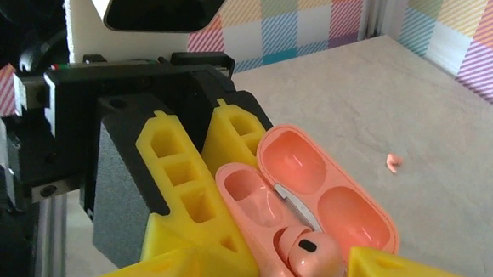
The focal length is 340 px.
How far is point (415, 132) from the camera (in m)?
0.542
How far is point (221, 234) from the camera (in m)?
0.102
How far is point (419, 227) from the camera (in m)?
0.418
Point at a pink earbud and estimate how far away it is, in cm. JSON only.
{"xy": [312, 255], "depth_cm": 9.5}
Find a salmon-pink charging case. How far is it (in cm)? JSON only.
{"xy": [291, 161], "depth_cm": 12.4}
